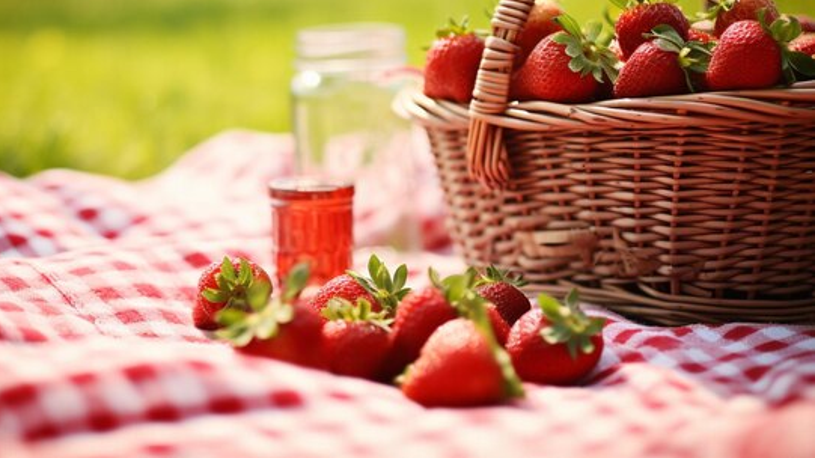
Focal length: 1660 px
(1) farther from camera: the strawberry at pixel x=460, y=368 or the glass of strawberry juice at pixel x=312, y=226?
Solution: The glass of strawberry juice is the more distant one.
